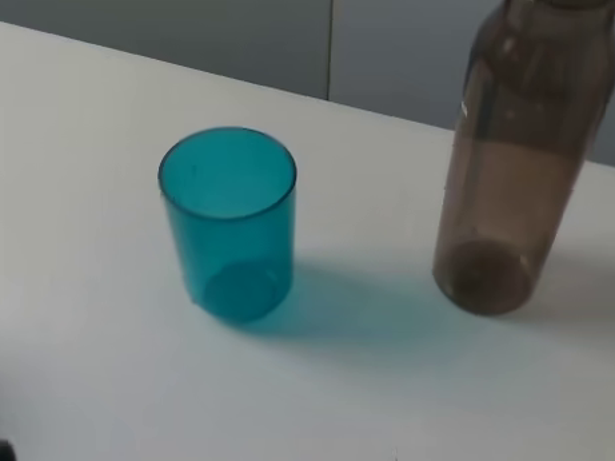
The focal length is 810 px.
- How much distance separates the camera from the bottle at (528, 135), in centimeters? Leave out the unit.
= 35.8
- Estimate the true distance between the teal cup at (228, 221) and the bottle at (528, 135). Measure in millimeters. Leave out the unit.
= 144
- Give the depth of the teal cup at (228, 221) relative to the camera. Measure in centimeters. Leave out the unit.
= 39.2
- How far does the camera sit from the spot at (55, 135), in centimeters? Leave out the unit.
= 55.5
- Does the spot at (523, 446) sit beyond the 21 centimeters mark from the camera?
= yes
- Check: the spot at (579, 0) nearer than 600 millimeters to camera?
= yes
